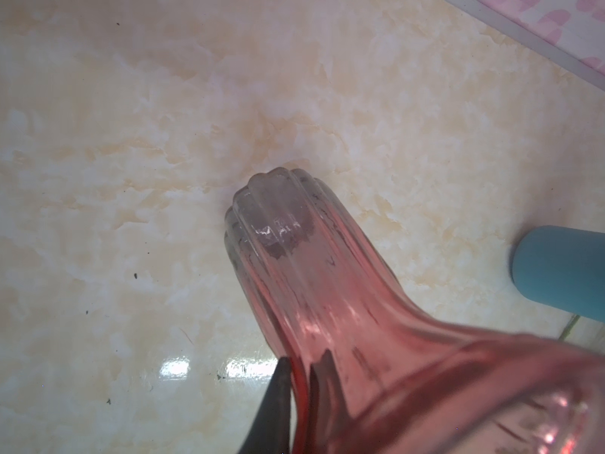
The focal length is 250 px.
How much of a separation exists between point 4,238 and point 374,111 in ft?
1.137

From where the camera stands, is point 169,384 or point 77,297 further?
point 169,384

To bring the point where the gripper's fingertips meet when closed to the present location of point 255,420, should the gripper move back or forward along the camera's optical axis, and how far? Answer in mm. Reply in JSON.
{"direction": "back", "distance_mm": 27}

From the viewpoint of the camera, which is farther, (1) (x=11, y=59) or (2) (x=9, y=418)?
(2) (x=9, y=418)

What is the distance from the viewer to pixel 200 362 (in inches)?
10.00

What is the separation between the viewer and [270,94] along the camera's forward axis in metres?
0.245

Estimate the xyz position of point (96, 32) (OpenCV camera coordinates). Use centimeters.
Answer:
(-16.6, -14.7, 20.5)

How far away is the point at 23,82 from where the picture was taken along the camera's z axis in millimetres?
197

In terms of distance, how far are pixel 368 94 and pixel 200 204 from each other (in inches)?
8.01

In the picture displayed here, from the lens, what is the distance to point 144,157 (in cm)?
22.3

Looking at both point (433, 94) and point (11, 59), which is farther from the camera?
point (433, 94)

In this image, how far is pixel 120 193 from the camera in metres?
0.221

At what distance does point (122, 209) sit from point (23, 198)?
6.9 centimetres

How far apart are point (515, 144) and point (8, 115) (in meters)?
0.524

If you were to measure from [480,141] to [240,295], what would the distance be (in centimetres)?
33.6

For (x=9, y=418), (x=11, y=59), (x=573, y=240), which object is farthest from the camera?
(x=573, y=240)

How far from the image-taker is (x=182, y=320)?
24.5 cm

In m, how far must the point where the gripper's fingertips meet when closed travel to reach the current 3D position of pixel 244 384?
0.211

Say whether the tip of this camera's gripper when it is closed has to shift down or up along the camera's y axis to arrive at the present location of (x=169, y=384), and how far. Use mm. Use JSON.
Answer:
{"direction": "down", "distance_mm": 92}

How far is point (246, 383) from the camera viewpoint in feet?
0.881

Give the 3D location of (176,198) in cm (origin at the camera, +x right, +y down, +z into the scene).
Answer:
(-11.5, -2.4, 23.3)

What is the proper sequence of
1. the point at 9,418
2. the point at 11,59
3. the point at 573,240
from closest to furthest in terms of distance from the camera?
the point at 11,59
the point at 9,418
the point at 573,240

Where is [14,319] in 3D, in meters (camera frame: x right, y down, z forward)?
(-0.238, 0.071, 0.211)

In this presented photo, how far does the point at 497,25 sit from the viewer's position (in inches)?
12.25

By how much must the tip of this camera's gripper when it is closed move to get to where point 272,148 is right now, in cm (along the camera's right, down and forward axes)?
(-3.0, -12.3, 15.6)

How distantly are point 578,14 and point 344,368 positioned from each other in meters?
0.481

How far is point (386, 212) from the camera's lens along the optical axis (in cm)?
29.1
